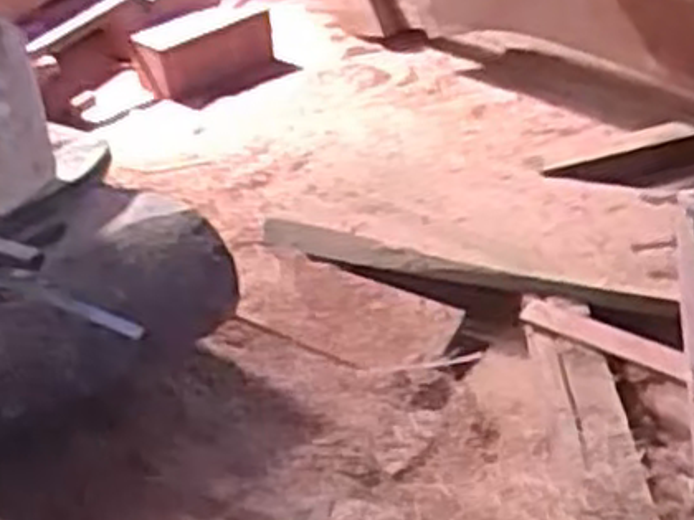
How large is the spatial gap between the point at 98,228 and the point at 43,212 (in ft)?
0.316

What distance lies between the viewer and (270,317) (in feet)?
7.459

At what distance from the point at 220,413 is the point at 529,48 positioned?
1.353 metres

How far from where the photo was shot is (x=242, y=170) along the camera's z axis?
9.339ft

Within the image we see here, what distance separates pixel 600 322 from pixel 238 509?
71.9cm

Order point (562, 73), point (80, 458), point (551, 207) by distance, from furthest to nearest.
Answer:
point (562, 73)
point (551, 207)
point (80, 458)

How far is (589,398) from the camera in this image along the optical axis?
1.912 m

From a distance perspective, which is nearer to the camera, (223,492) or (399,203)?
(223,492)

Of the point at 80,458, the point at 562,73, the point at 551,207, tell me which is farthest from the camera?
the point at 562,73

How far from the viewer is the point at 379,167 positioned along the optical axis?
2601 mm

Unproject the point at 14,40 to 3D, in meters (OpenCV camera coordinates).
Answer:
(-0.541, -0.355, 1.951)

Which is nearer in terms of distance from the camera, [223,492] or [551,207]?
[223,492]

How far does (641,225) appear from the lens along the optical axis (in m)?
2.180

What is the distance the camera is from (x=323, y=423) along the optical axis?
6.651 ft

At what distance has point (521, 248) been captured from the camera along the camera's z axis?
222.6 cm

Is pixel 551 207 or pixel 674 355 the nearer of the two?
pixel 674 355

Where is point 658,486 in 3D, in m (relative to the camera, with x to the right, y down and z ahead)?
(0.486, 0.352, 1.732)

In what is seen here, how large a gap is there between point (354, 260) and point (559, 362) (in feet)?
1.722

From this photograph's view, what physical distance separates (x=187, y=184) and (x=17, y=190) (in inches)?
37.79

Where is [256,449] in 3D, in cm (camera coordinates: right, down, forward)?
(-16.0, 34.1, 204.1)

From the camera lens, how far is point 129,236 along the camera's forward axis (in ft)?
6.456

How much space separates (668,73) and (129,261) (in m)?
1.415

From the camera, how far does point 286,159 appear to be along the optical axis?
288.1 cm
